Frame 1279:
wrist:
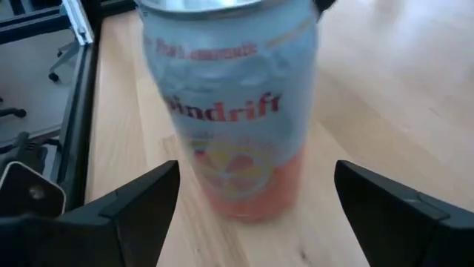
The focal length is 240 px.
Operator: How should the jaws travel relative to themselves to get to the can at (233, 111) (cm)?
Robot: About 1.1 cm left, 3.4 cm up and 1.8 cm back.
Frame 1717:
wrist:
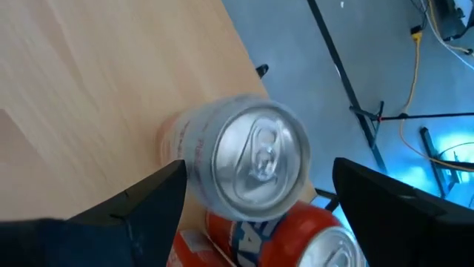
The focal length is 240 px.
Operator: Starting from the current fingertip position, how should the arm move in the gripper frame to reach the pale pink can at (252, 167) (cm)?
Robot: You'd move 0.3 cm left, 0.5 cm up and 0.3 cm back.
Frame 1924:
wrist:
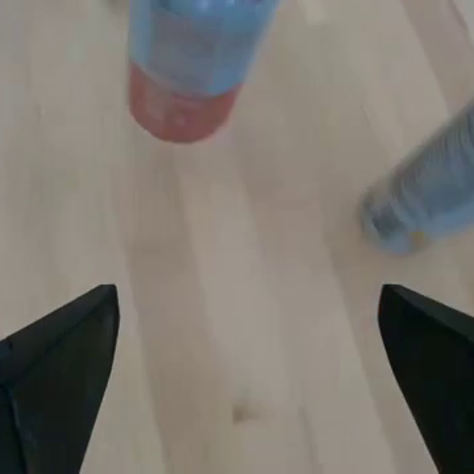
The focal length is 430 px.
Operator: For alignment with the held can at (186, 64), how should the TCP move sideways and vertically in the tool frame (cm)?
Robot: 2.2 cm left and 5.9 cm up.
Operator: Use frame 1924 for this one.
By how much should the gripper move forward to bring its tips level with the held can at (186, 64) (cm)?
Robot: Roughly 11.4 cm ahead of the tips.
